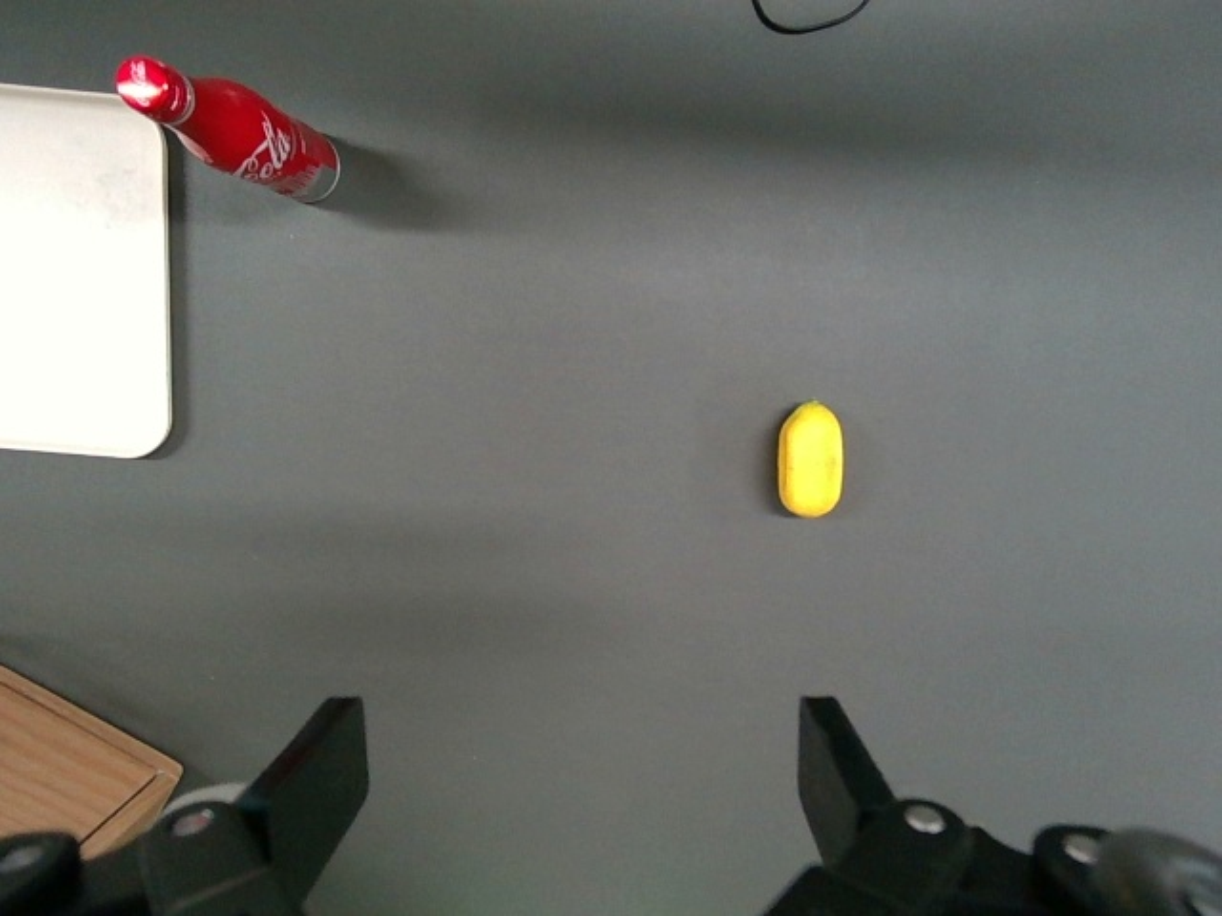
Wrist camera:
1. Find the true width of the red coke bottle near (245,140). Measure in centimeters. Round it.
Somewhere near 5 cm.
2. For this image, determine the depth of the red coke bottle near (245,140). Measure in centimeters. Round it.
About 43 cm.
